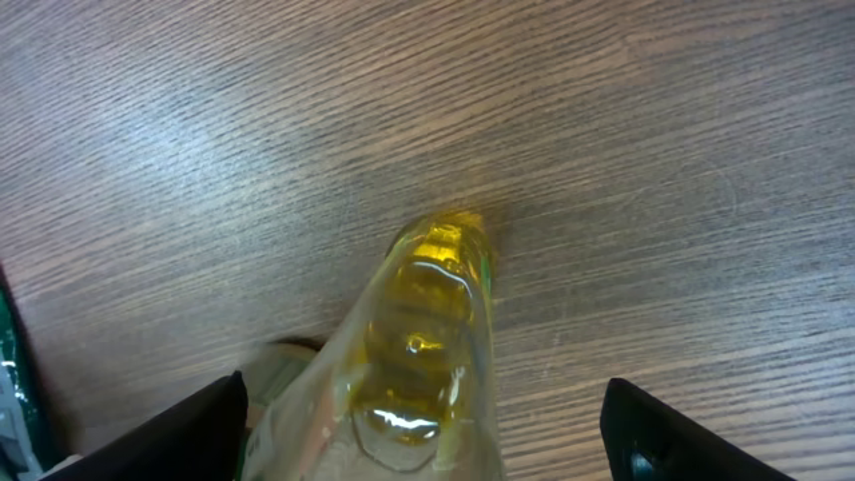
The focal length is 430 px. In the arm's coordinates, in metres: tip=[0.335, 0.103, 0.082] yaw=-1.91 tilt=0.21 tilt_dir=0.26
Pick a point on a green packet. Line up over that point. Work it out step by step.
Green packet: pixel (31, 453)
Going straight down, the gripper lands at: (451, 266)
Gap right in the picture: about -0.228 m
Gap up in the picture: about -0.114 m
Picture right, in the arm's axes = (cos(yaw), sin(yaw)) = (cos(-1.91), sin(-1.91)) = (-0.333, -0.943)
Picture up, in the arm's axes = (-sin(yaw), cos(yaw)) = (0.943, -0.333)
Move = gap right * picture right + gap up * picture up = -0.228 * (-0.333, -0.943) + (-0.114) * (0.943, -0.333) = (-0.032, 0.253) m
Target = tip + move = (0.335, 0.103) + (-0.032, 0.253) = (0.303, 0.356) m
Distance to move = sqrt((-0.032)^2 + 0.253^2) = 0.255 m
Already lined up (within 0.02 m)? 0.255 >= 0.02, so no
